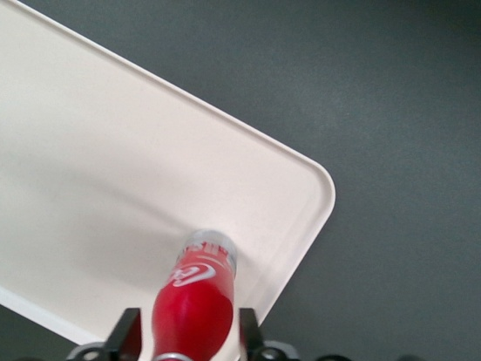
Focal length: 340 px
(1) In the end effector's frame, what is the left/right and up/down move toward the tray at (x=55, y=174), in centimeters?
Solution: 12.5 centimetres left, 6.6 centimetres up.
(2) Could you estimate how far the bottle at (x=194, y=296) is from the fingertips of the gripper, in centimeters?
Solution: About 1.7 centimetres.
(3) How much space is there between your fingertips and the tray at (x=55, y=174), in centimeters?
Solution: About 20.7 centimetres.
